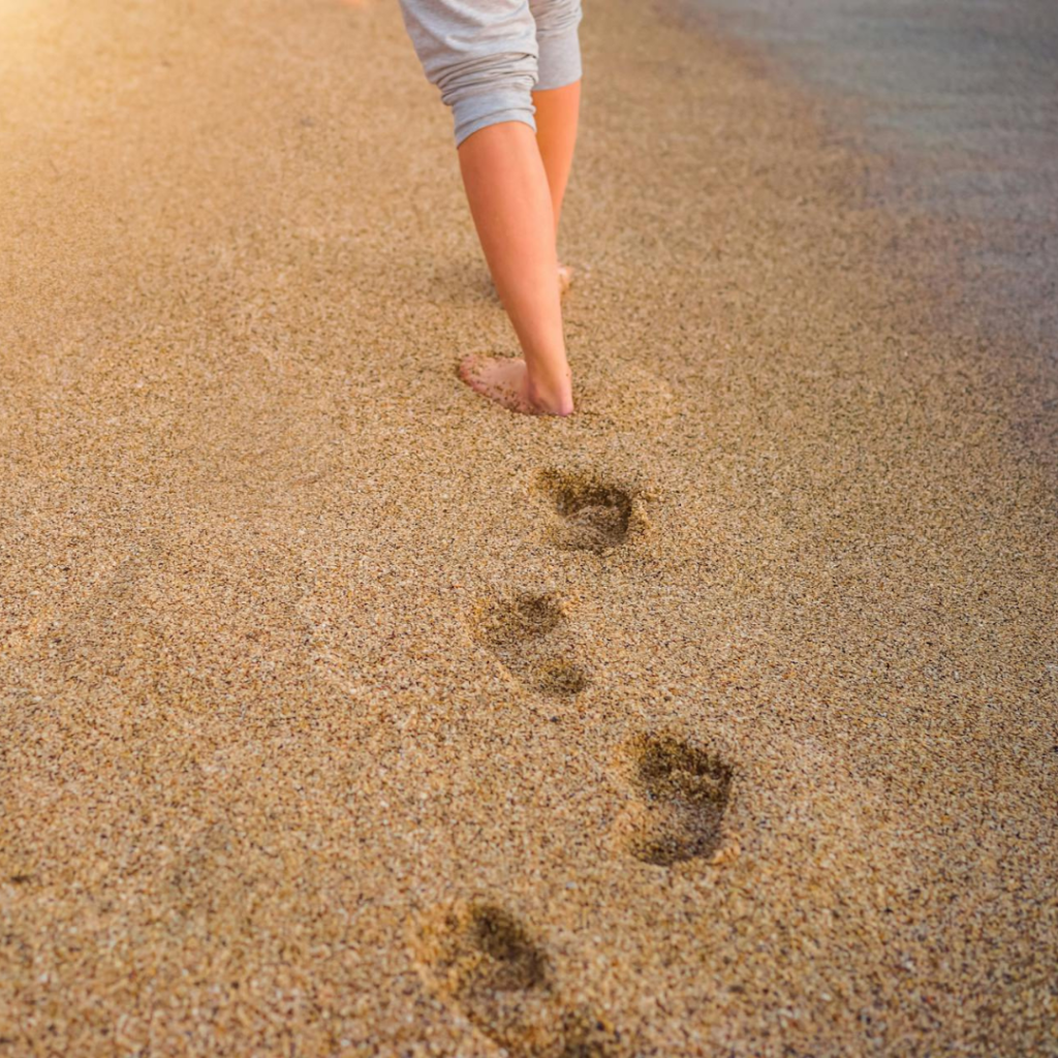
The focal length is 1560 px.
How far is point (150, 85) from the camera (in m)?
2.693
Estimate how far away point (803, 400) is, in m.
2.127
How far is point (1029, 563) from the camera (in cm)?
188.9
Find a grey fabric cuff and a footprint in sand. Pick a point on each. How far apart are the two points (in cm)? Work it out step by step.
Grey fabric cuff: pixel (493, 109), depth ~ 185.9 cm
Footprint in sand: pixel (675, 802), depth ~ 157.9 cm
Offset across the image ~ 80.2 cm
Depth offset = 185.9 - 157.9 = 28.0 cm
Distance = sqrt(offset across the image**2 + depth offset**2) = sqrt(80.2**2 + 28.0**2) = 84.9 cm
